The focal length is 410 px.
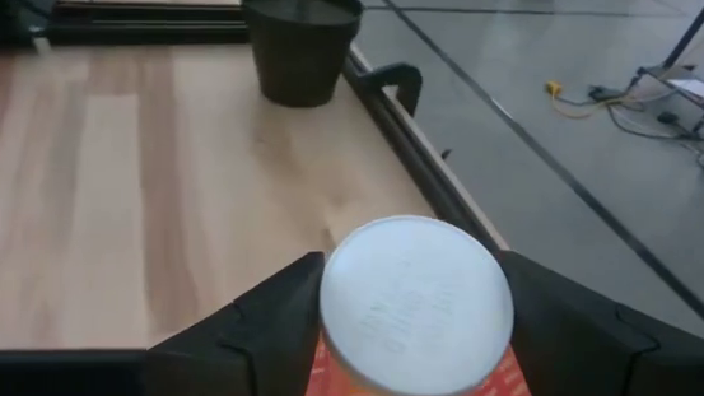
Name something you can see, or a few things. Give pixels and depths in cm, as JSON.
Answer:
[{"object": "white cap", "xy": [416, 308], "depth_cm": 10.0}]

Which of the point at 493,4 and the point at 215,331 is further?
the point at 493,4

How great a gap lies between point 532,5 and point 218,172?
392.1 cm

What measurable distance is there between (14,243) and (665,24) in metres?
4.786

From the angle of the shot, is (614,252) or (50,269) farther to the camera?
(614,252)

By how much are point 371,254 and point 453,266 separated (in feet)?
0.071

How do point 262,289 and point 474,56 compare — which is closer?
point 262,289

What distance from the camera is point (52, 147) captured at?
0.347m

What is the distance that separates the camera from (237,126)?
40.1 centimetres

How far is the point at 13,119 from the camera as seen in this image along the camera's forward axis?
36.4cm

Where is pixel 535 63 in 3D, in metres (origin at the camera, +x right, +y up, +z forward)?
(1.214, 0.893, 2.674)

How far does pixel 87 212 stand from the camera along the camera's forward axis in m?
0.305

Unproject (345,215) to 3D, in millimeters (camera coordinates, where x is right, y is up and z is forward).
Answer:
(-5, -14, 338)

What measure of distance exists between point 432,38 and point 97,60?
2543mm

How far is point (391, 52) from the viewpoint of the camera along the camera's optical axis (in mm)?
2447

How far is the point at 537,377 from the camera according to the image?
8.3cm

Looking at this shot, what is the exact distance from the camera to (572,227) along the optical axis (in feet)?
5.275

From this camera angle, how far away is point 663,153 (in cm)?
211.2
